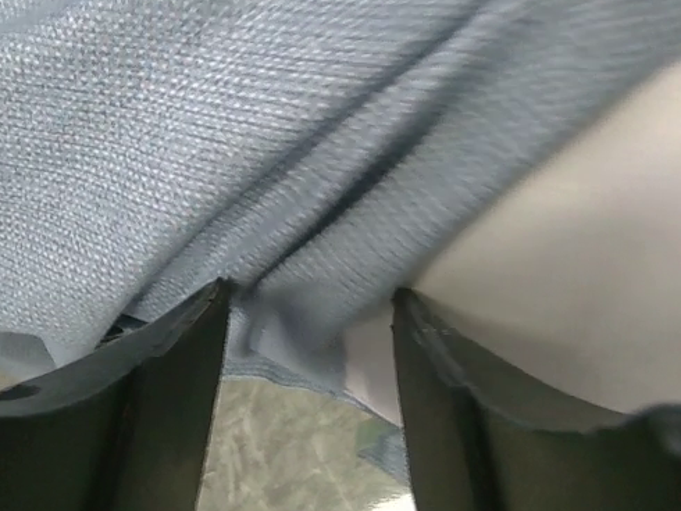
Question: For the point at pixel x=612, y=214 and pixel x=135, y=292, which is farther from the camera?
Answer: Pixel x=135, y=292 sits farther back.

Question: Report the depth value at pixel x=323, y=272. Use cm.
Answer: I'd say 14.3 cm.

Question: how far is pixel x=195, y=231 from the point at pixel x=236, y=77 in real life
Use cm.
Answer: Roughly 4.4 cm.

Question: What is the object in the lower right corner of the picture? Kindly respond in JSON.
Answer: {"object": "dark gripper finger"}

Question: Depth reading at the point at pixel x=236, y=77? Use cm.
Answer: It's 13.0 cm away.

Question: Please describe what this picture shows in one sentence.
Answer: The picture shows a close view of folded grey textured fabric beside a smooth, pale beige surface, with two dark gripper fingers in the foreground and a mottled greyish-green surface visible below.

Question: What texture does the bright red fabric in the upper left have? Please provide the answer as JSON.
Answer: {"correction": "The fabric in the upper left is grey, not bright red.", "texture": "coarse, woven or knitted-looking"}

